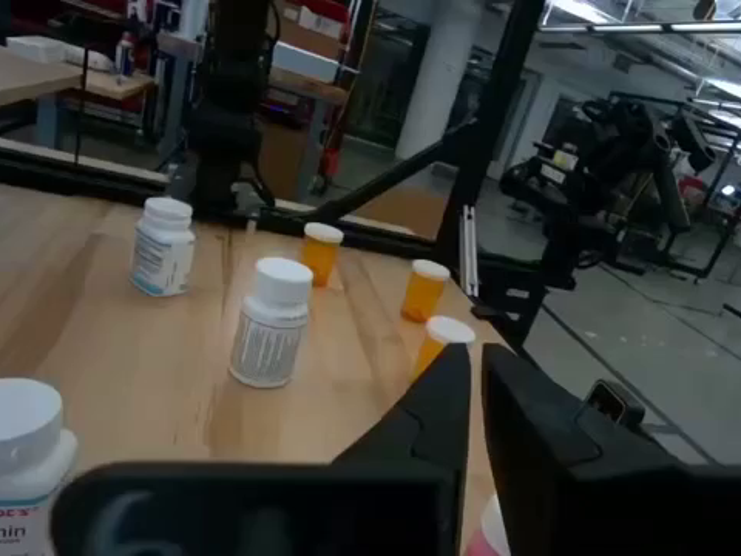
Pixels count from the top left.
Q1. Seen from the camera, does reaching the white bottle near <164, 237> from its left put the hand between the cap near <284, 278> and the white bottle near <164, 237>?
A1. no

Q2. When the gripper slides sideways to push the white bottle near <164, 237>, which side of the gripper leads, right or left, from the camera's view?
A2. left

